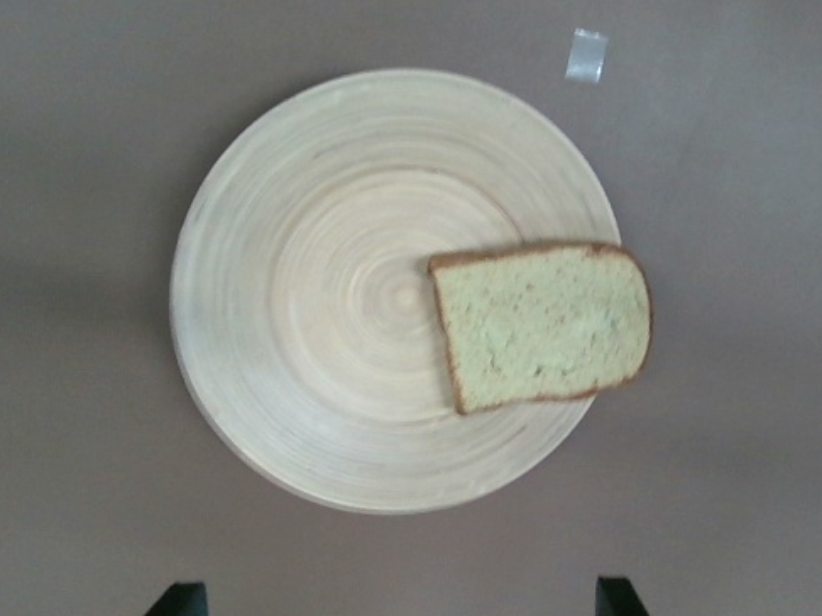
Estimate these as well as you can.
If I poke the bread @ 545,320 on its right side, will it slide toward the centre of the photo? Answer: yes
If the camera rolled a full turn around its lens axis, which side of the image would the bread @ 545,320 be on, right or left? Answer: right
